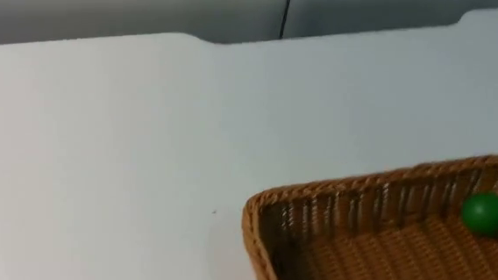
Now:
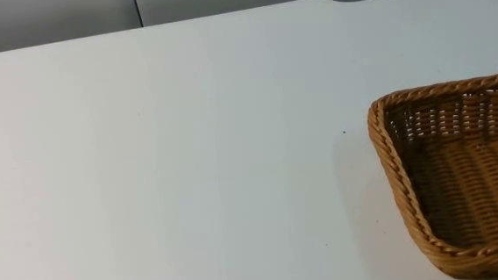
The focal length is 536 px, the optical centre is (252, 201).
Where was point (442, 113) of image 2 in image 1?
[314, 209]
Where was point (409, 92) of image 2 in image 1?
[284, 191]
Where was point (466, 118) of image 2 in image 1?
[337, 214]
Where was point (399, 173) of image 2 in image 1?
out of view
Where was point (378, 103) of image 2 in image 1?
[252, 203]
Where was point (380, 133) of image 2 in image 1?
[254, 243]
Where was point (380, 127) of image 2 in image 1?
[254, 235]
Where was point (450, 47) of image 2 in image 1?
[319, 111]
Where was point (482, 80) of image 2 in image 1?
[354, 181]
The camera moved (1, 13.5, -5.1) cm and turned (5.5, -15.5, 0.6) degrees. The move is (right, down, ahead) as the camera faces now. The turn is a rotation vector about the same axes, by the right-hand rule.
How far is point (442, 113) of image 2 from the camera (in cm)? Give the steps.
Match in image 1: (314, 209)
Lens distortion: small
Corrected for the turn = (314, 209) rotated by (-5.5, 15.5, -0.6) degrees = (471, 262)
Disparity in y = 262 - 113 = 149 px
Pixels from centre = 262 - 201 = 61 px
Depth = (focal length × move down - pixels from centre × move ahead) / disparity = (536 × 13.5 - 61 × (-5.1)) / 149 = (7236 - (-311.1)) / 149 = 7547.1 / 149 = 50.7 cm
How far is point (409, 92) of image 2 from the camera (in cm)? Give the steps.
Match in image 1: (284, 191)
Lens distortion: small
Corrected for the turn = (284, 191) rotated by (-5.5, 15.5, -0.6) degrees = (436, 243)
Disparity in y = 243 - 92 = 151 px
Pixels from centre = 243 - 201 = 42 px
Depth = (focal length × move down - pixels from centre × move ahead) / disparity = (536 × 13.5 - 42 × (-5.1)) / 151 = (7236 - (-214.2)) / 151 = 7450.2 / 151 = 49.3 cm
